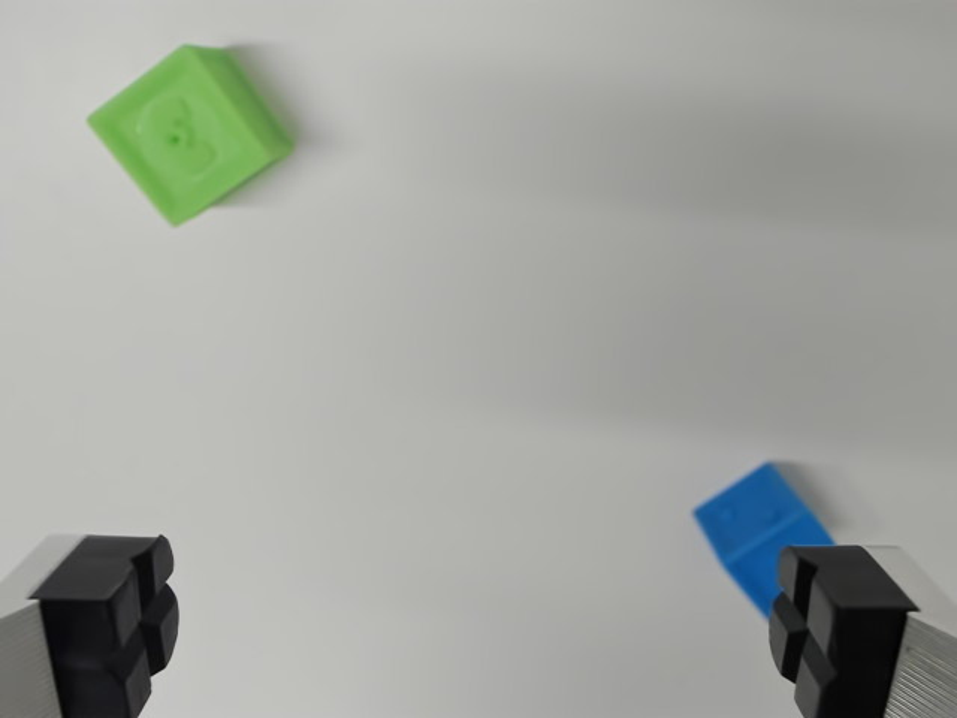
How do the green cube near (x=186, y=132) and the blue cube near (x=760, y=524) compare, which is closer to the camera? green cube
Can you measure the blue cube near (x=760, y=524) to the white worktop near (x=494, y=328)? Give it in inches. Leave out the unit. 6.9
Give your best guess for how wide the green cube near (x=186, y=132) is. Give it in inches. Leave out the unit. 2.8
How far into the scene is the white worktop, counting from the camera? Give it in inches. Leave out the unit. 15.9
